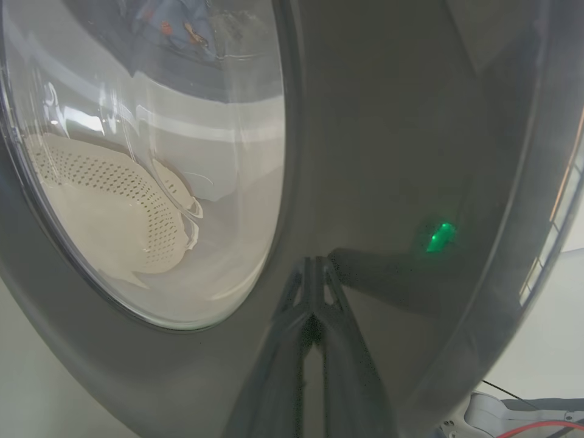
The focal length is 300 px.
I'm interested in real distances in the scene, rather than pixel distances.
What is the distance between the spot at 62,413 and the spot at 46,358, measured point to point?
8.5 cm

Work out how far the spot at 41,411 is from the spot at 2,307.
16.0 cm

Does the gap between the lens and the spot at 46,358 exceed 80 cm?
no

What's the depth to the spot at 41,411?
44.6 cm

